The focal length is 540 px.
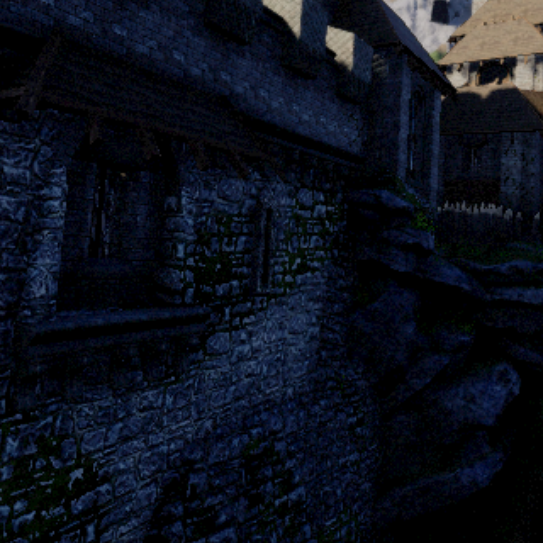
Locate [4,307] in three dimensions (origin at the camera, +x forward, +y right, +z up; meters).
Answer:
(8.28, -4.13, -0.54)

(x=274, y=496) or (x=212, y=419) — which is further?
(x=274, y=496)

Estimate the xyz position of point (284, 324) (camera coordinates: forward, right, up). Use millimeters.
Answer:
(15202, 300, -1351)

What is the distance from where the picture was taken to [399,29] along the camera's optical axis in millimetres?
21125

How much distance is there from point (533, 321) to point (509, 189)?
993cm

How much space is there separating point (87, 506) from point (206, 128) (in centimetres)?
716

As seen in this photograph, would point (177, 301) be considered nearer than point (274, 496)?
Yes

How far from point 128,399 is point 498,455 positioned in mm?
13794

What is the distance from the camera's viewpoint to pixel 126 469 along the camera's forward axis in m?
10.9

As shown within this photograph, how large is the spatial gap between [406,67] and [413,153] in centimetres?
371

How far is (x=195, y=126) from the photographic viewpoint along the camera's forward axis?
989cm

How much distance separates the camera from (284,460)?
14850 millimetres

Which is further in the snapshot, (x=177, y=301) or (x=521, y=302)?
(x=521, y=302)

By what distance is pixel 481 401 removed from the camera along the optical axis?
19461mm

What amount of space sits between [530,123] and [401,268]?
15.1 meters

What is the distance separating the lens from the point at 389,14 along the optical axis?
2152cm

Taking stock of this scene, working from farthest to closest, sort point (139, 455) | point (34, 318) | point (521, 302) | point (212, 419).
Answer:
point (521, 302) > point (212, 419) > point (139, 455) > point (34, 318)

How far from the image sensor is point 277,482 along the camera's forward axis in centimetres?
1473

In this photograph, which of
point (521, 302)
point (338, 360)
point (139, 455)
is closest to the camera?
point (139, 455)

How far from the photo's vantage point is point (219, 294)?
41.7 feet

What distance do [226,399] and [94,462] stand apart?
382cm

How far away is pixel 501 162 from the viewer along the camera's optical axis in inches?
1136

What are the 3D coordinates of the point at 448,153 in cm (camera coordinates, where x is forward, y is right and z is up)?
(3048, 985, 672)
